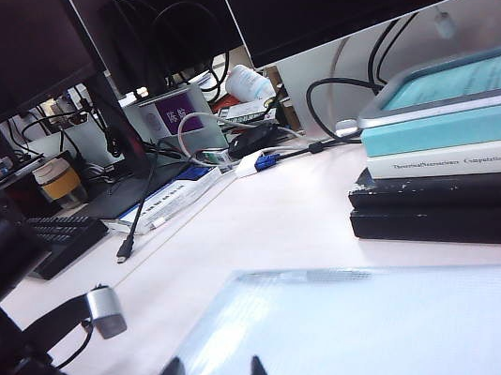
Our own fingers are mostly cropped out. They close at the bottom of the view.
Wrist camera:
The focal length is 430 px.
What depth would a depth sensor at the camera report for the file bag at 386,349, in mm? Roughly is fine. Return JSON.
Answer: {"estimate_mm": 301}
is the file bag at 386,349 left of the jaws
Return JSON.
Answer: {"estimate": false}
